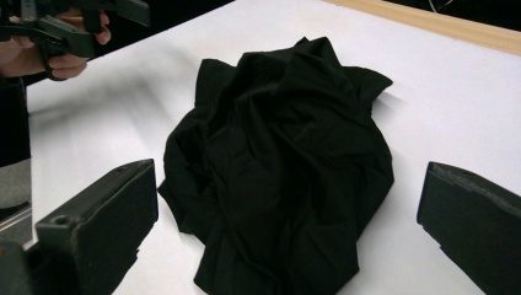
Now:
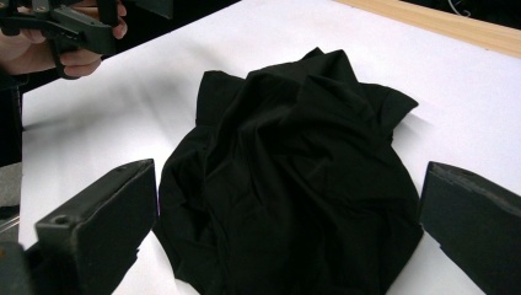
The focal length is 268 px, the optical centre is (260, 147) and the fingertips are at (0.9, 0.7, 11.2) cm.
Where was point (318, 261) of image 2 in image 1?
[306, 206]
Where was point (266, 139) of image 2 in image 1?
[259, 106]
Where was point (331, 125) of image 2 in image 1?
[315, 95]
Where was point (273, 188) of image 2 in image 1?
[266, 145]
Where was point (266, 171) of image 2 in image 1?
[259, 131]
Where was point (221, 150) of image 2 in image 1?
[220, 118]
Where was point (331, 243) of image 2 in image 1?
[316, 190]
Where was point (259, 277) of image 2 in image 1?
[255, 216]
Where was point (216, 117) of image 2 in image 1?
[213, 96]
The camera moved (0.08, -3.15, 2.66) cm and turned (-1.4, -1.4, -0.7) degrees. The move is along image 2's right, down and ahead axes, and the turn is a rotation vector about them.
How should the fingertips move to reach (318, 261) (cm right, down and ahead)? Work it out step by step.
Match in image 1: (306, 206)
Lens distortion: small
Without the rotation = (306, 206) rotated by (1.4, 1.4, 0.7) degrees = (312, 200)
Parallax in y = 200 − 261 = -61 px
Pixels from centre = 200 − 147 = 53 px
Depth = (focal length × move down − pixels from centre × move ahead) ÷ parallax = (268 × (-3.15) − 53 × 2.66) ÷ (-61) = (-844.2 − 140.98) ÷ (-61) = -985.18 ÷ (-61) = 16.2 cm
Right of the camera = (x − centre x) × depth ÷ focal length = (318 − 260) × 16.2 ÷ 268 = 3.5 cm
Down from the camera = (y − centre y) × depth ÷ focal length = (261 − 147) × 16.2 ÷ 268 = 6.9 cm
Offset = (right, down, depth) − fingertips = (3.5, 6.9, 16.2) − (0.9, 0.7, 11.2) = (2.6, 6.2, 5.0) cm
Between the fingers? no
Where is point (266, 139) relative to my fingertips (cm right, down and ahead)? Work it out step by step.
Match in image 1: (259, 106)
Lens distortion: small
Without the rotation = (259, 106) rotated by (1.4, 1.4, 0.7) degrees = (266, 99)
Parallax in y = 99 − 139 = -40 px
Pixels from centre = 99 − 147 = -48 px
Depth = (focal length × move down − pixels from centre × move ahead) ÷ parallax = (268 × (-3.15) − (-48) × 2.66) ÷ (-40) = (-844.2 − (-127.68)) ÷ (-40) = -716.52 ÷ (-40) = 17.9 cm
Right of the camera = (x − centre x) × depth ÷ focal length = (266 − 260) × 17.9 ÷ 268 = 0.4 cm
Down from the camera = (y − centre y) × depth ÷ focal length = (139 − 147) × 17.9 ÷ 268 = -0.5 cm
Offset = (right, down, depth) − fingertips = (0.4, -0.5, 17.9) − (0.9, 0.7, 11.2) = (-0.5, -1.2, 6.7) cm
Between the fingers? no
